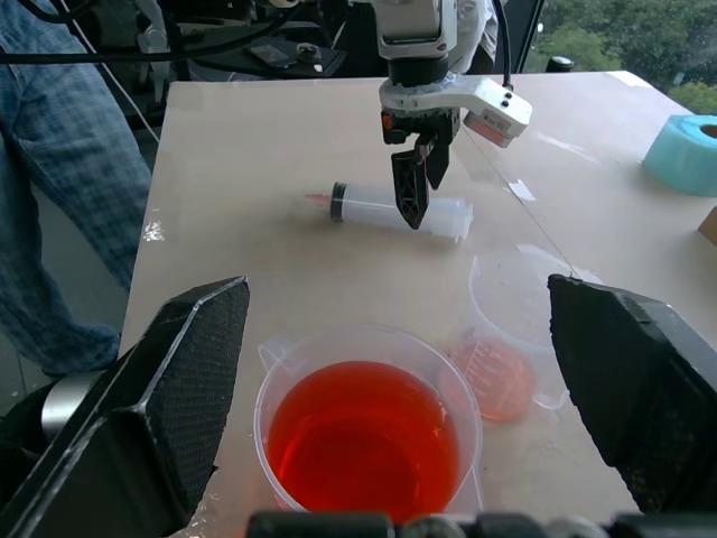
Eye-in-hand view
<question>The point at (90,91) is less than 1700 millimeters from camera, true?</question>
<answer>yes</answer>
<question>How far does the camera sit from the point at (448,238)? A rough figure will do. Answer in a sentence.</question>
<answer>Looking through the camera, the point at (448,238) is about 406 millimeters away.</answer>
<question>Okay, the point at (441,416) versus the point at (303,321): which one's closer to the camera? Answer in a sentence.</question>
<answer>Of the point at (441,416) and the point at (303,321), the camera is closer to the point at (441,416).</answer>
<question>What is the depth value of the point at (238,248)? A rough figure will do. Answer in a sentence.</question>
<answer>From the look of it, the point at (238,248) is 385 millimeters from the camera.</answer>
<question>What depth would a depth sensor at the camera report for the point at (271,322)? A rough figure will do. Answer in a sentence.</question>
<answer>From the viewpoint of this photo, the point at (271,322) is 330 millimeters away.</answer>
